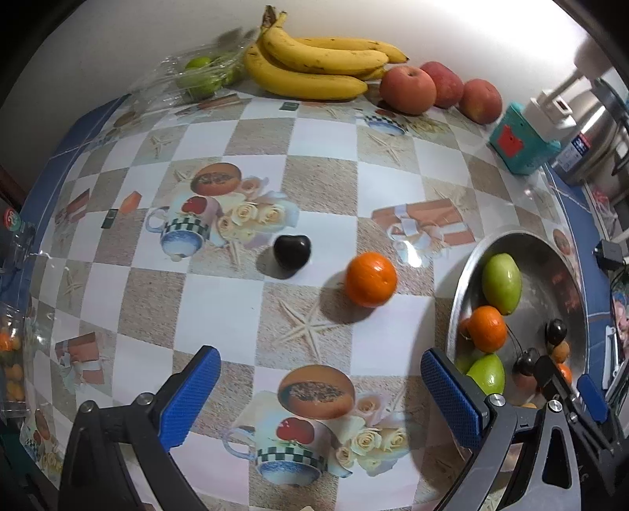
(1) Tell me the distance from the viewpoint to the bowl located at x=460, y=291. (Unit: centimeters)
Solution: About 14.7 cm.
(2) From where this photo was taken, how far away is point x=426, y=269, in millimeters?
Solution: About 184 mm.
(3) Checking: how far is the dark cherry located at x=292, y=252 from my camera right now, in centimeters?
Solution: About 16.3 cm.
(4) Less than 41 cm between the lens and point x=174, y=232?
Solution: Yep.
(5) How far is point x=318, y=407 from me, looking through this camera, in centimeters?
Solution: About 15.1 cm.
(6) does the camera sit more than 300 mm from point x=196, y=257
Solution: Nope.
